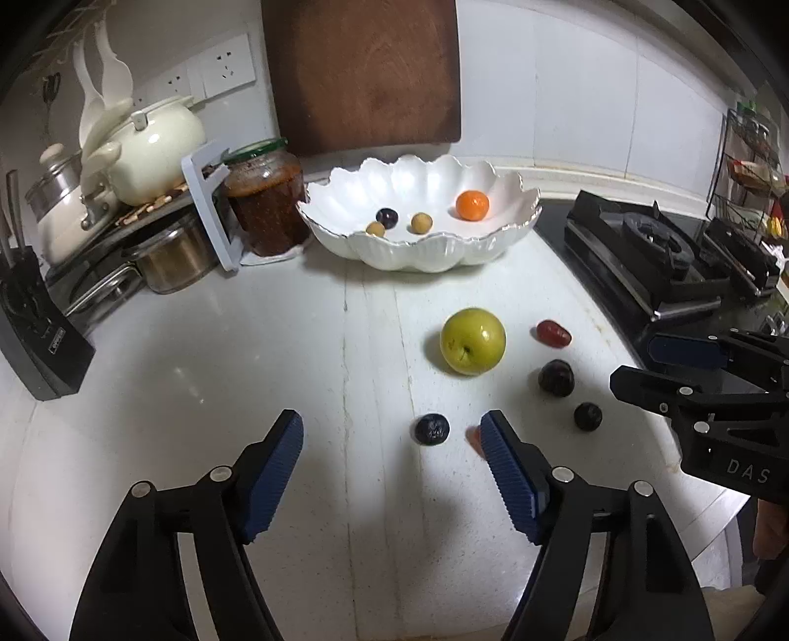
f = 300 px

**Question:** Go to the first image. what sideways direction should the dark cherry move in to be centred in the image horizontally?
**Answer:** left

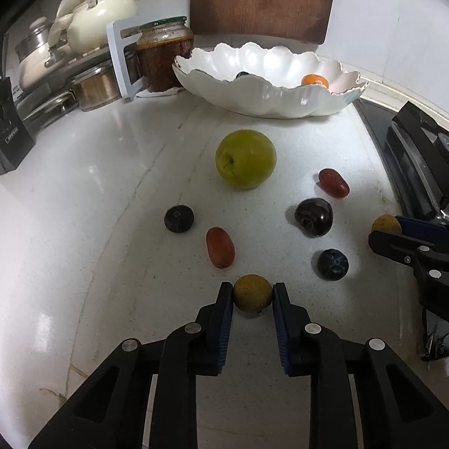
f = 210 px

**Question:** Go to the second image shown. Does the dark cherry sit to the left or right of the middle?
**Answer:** right

